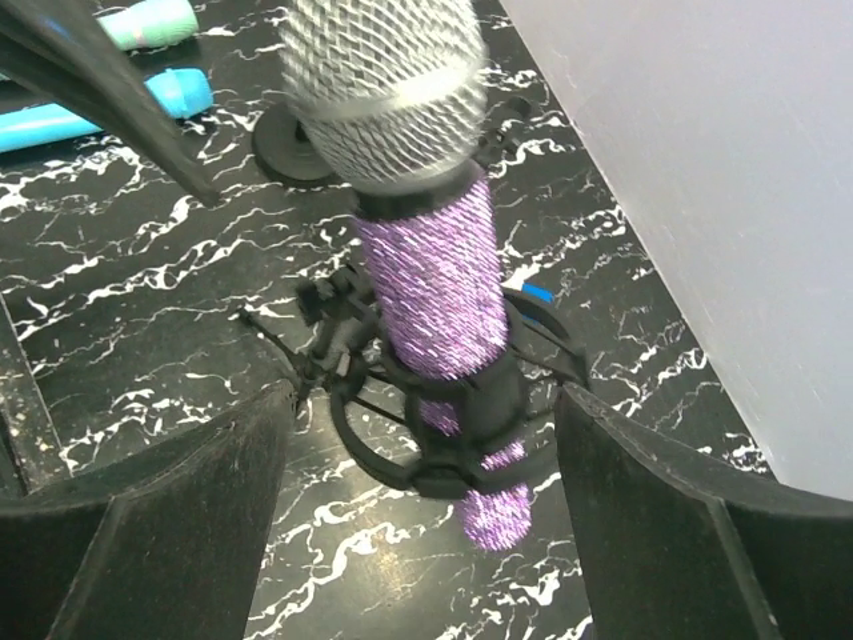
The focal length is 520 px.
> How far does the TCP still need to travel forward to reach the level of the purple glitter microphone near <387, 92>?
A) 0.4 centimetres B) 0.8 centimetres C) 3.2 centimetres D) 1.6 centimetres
C
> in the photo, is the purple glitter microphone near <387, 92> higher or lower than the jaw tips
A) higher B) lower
A
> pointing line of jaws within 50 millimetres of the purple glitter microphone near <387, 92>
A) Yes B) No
B
